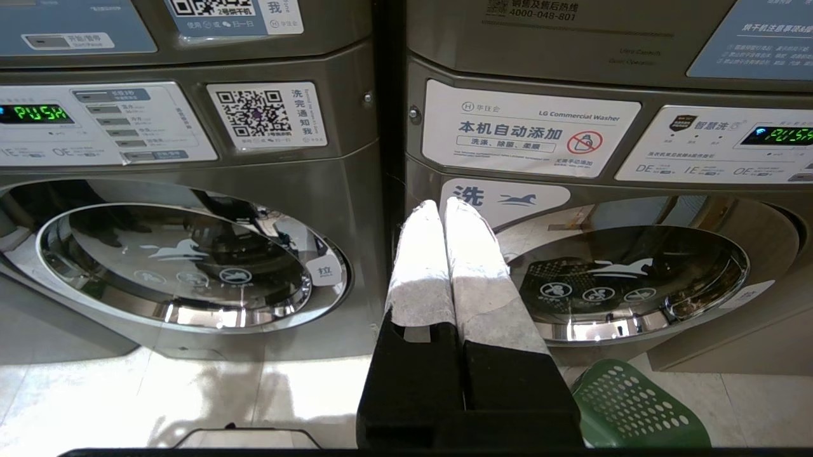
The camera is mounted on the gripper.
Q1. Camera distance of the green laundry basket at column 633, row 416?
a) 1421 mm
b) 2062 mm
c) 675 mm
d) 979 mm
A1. d

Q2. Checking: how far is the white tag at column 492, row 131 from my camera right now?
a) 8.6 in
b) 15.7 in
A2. b

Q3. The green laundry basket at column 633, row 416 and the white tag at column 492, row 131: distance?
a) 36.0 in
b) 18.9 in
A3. a

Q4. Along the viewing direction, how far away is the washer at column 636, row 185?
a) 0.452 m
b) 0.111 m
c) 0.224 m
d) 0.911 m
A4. a

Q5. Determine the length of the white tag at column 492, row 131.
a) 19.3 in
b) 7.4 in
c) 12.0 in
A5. b

